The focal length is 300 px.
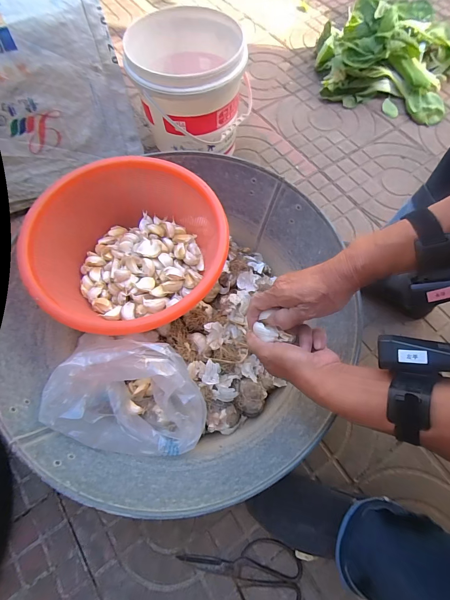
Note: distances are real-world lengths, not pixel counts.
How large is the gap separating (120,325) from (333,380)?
303 millimetres

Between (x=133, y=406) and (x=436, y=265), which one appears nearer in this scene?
(x=436, y=265)

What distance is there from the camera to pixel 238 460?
457mm

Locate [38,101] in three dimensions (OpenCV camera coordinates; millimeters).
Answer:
(-389, -415, 630)

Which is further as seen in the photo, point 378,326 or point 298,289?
point 378,326

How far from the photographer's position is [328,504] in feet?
1.537

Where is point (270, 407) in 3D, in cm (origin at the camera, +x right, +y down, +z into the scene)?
(8.3, 19.6, 54.8)

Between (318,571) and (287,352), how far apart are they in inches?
16.13

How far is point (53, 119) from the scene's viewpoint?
26.08 inches

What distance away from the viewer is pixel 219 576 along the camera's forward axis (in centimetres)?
50.0

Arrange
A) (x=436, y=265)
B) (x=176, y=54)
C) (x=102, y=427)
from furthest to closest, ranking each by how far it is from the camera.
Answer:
(x=176, y=54), (x=102, y=427), (x=436, y=265)

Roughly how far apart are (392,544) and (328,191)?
740 millimetres

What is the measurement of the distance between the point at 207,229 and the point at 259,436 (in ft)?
1.403

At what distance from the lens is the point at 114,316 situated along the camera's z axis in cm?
56.4

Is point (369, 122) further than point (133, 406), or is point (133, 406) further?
point (369, 122)

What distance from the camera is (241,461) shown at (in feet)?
1.485

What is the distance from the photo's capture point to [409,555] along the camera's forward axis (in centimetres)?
31.2

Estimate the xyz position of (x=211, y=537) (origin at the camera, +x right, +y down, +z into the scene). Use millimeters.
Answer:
(-24, 412, 524)

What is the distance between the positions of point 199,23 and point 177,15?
0.051 m

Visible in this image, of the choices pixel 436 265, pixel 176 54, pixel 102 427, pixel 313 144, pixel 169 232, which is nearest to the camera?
pixel 436 265

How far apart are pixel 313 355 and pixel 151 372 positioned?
22.1cm

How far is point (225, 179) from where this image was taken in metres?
0.630

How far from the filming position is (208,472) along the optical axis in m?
0.449
